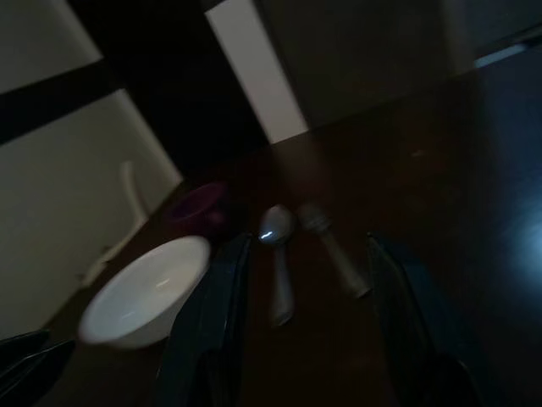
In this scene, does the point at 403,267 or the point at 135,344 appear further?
the point at 135,344

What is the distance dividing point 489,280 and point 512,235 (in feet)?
0.169

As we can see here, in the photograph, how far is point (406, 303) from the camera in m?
0.078

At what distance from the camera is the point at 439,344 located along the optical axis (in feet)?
0.219

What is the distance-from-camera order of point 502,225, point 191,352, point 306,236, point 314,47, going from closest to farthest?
point 191,352, point 502,225, point 306,236, point 314,47

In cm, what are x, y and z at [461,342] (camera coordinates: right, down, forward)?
(3.8, 2.8, 6.8)

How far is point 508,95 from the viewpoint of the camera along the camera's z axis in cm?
49.3

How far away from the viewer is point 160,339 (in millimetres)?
345

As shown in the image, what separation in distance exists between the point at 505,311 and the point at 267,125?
723mm

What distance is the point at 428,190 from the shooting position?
0.377 metres

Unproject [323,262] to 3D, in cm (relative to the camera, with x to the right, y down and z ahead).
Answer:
(5.2, 6.4, 34.7)

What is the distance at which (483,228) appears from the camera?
0.958ft

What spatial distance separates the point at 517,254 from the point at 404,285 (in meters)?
0.233

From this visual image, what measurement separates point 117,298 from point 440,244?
36.0 centimetres

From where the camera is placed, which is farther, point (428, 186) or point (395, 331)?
point (428, 186)

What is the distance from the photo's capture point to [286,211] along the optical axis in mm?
456

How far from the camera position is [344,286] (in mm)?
304

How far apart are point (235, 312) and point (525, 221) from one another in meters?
0.295

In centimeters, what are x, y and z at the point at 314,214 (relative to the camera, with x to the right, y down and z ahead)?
(5.5, 1.9, 43.8)

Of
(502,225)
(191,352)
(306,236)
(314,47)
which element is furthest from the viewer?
(314,47)

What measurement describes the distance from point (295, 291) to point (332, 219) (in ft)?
0.384

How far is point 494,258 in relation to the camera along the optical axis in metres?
0.262

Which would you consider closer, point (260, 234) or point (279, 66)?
point (260, 234)
